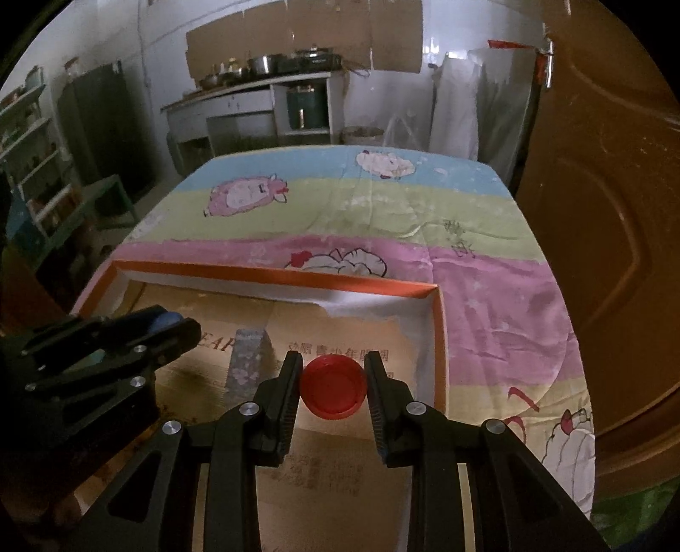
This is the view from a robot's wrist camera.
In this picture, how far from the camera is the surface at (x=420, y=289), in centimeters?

15.4 centimeters

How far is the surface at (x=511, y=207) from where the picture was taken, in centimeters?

27.6 centimeters

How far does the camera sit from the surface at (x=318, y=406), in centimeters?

10.9 centimeters

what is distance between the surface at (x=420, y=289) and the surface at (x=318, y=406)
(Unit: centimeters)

9.1 centimeters

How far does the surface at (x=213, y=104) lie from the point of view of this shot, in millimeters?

1175 millimeters

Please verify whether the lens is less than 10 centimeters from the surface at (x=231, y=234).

no

